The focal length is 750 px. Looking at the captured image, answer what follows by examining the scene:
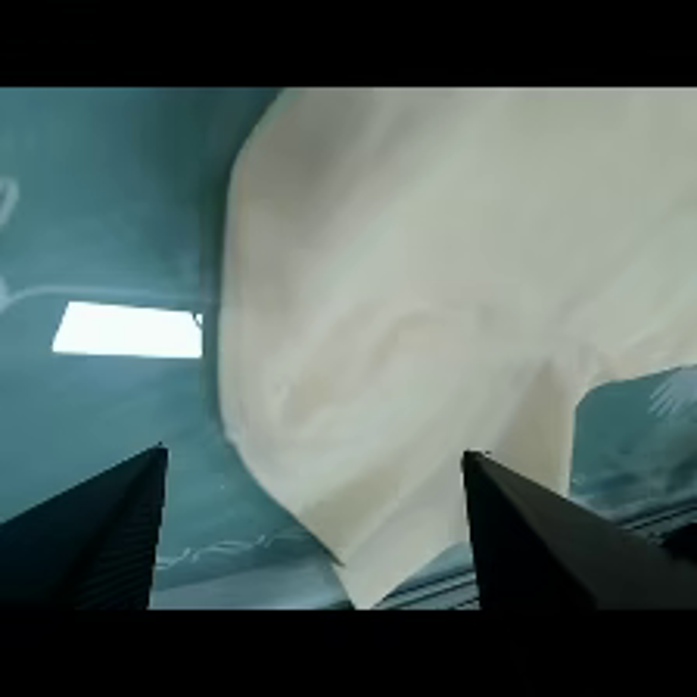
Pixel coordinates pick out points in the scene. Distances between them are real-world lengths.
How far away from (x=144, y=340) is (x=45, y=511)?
11.1cm

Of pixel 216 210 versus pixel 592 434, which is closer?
pixel 216 210

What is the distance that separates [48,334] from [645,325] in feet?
1.01

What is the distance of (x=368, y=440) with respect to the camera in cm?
29.6

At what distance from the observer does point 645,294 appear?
1.178 feet

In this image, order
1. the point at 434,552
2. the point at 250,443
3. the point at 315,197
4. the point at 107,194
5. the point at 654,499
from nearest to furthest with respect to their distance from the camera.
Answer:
the point at 107,194 → the point at 315,197 → the point at 250,443 → the point at 434,552 → the point at 654,499

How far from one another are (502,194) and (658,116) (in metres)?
0.07

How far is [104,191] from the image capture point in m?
0.16

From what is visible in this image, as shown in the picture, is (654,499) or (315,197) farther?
(654,499)

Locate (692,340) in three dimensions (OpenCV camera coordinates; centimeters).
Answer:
(21.2, -1.1, 43.1)

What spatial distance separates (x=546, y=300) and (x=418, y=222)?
10.1 cm

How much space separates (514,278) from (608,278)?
0.07 m

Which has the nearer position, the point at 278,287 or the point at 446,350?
the point at 278,287

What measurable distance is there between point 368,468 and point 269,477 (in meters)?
0.06

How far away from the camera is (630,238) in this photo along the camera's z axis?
317 millimetres

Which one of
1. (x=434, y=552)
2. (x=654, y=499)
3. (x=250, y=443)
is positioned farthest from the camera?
(x=654, y=499)

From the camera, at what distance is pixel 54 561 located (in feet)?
0.26

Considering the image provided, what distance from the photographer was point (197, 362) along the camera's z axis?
21.4cm

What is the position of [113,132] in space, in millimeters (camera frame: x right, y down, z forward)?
(-44, -48, 157)

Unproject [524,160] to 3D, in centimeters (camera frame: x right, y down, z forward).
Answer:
(6.5, -6.5, 24.4)

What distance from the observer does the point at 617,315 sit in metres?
0.36

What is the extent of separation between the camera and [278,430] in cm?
25.3

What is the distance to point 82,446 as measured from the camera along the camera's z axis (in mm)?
209
